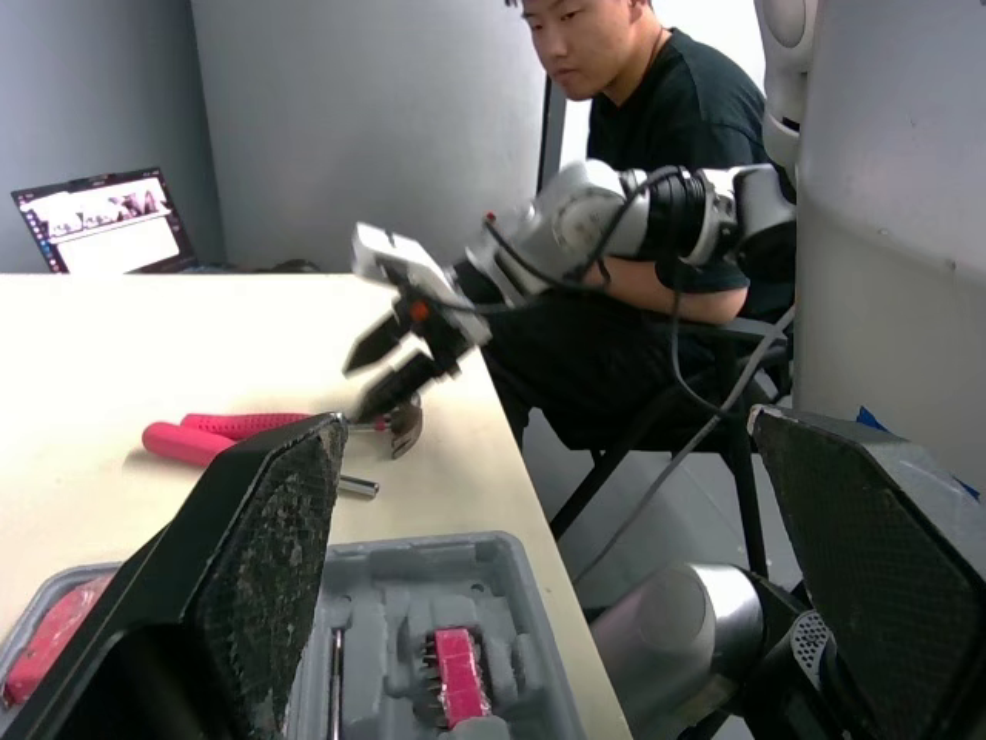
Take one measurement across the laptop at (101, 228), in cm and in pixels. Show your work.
Actual size: about 25.8 cm
Edge pixels: (34, 240), (180, 215)
Size in the image = sqrt((180 - 34)^2 + (240 - 215)^2) = 148 px
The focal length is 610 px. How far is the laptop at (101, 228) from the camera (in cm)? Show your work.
Distance = focal length * actual size / size in the image = 610 * 25.8 / 148 = 106.3 cm
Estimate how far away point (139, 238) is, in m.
1.067
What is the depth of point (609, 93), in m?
0.869
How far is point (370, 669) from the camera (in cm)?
26.5
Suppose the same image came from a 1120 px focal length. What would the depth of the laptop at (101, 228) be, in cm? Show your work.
Distance = focal length * actual size / size in the image = 1120 * 25.8 / 148 = 195.2 cm
